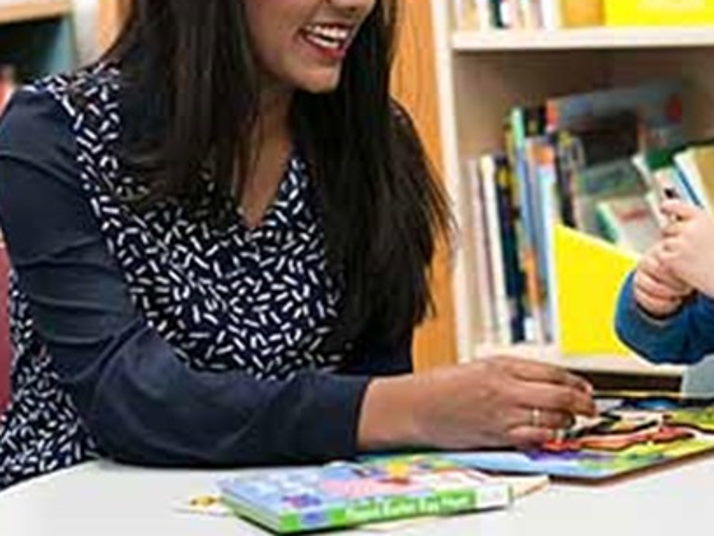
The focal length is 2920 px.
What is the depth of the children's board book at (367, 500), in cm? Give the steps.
Edge pixels: (227, 507), (501, 478)
Actual size ≈ 18.8 cm
Apparent size = √((501 - 227)² + (507 - 478)²) = 276 px
Depth = focal length × actual size / apparent size = 2920 × 18.8 / 276 = 198.9 cm
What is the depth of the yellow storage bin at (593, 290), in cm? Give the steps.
Edge pixels: (590, 234), (590, 356)
Actual size ≈ 13.6 cm
Apparent size = 356 - 234 = 122 px
Depth = focal length × actual size / apparent size = 2920 × 13.6 / 122 = 325.5 cm
